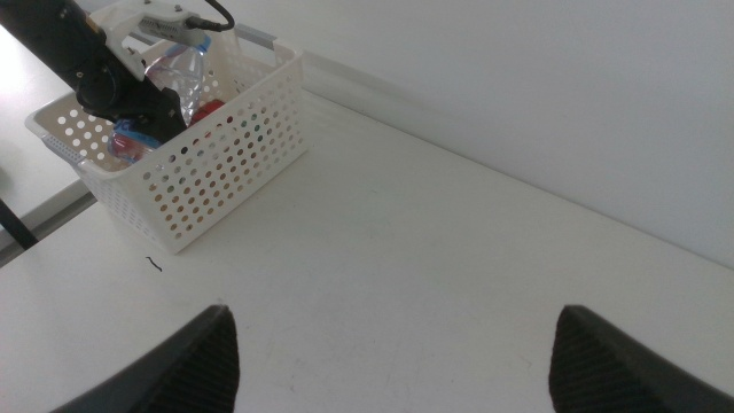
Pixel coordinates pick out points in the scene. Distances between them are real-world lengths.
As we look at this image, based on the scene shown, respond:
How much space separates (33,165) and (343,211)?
0.444m

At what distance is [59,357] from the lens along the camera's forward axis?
516mm

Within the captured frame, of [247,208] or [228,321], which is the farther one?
[247,208]

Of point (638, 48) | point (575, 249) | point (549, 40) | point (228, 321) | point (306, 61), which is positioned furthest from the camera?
point (306, 61)

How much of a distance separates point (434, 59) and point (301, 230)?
256mm

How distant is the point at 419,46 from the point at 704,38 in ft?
0.954

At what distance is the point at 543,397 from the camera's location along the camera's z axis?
0.456 m

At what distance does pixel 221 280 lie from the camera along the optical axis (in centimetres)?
56.7

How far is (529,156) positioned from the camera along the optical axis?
615mm

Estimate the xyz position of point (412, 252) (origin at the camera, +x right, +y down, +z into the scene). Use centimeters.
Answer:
(5.9, 4.9, 57.6)

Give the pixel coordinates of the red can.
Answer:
[207,111]

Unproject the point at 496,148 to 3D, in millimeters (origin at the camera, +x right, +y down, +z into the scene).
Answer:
(168, -74, 639)

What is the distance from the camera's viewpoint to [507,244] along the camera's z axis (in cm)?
57.6

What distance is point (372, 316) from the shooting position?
1.716 feet

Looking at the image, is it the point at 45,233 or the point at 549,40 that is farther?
the point at 45,233

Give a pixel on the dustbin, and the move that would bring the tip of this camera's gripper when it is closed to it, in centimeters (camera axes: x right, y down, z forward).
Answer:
(224,149), offset (-15.5, -9.7, 44.8)

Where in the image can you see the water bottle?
(178, 70)

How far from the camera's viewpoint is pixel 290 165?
69.3 centimetres

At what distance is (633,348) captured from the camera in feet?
0.307

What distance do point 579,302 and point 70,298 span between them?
535 mm
